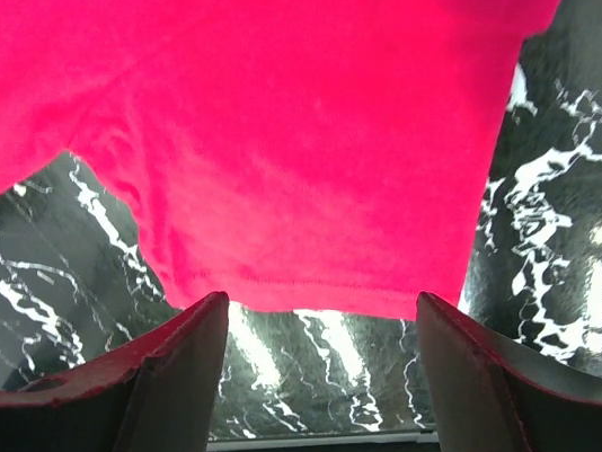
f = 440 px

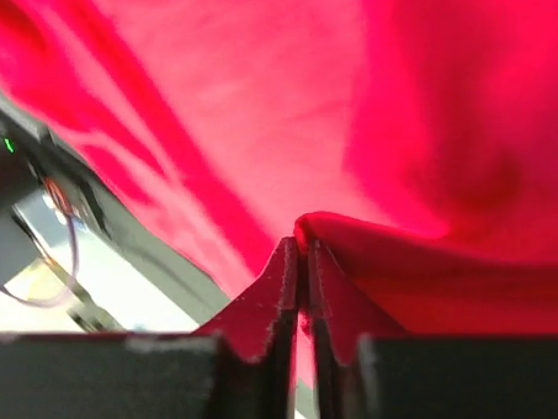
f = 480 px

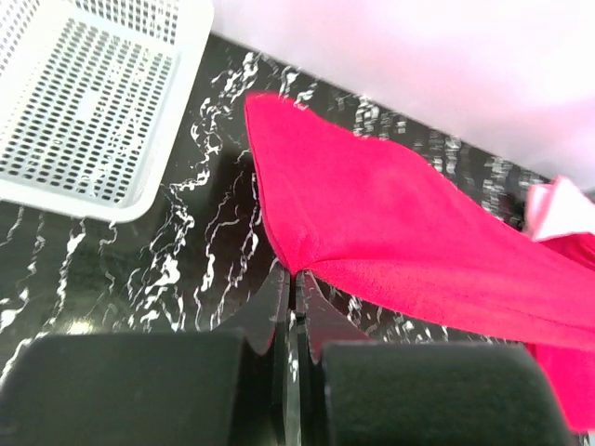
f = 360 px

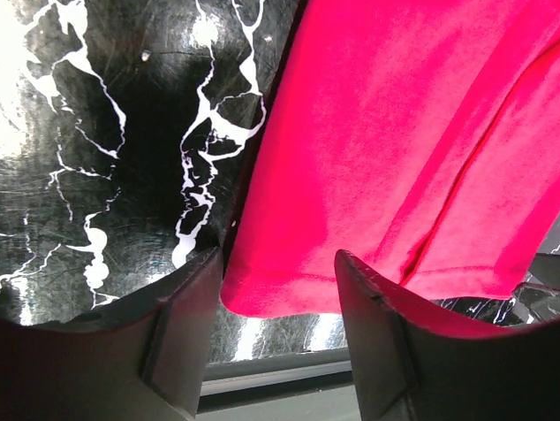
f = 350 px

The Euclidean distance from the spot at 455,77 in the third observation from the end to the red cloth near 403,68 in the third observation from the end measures 14 mm.
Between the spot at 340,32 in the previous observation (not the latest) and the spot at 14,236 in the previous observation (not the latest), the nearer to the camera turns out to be the spot at 14,236 in the previous observation (not the latest).
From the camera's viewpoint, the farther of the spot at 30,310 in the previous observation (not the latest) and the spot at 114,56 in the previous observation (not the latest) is the spot at 114,56 in the previous observation (not the latest).
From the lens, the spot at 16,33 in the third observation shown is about 477 mm away.
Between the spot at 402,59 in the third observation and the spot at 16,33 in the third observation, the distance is 563 mm.
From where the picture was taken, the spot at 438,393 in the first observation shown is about 118 mm away.
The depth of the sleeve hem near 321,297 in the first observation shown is 245 mm.
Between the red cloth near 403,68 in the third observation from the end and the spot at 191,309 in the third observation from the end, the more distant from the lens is the spot at 191,309 in the third observation from the end.
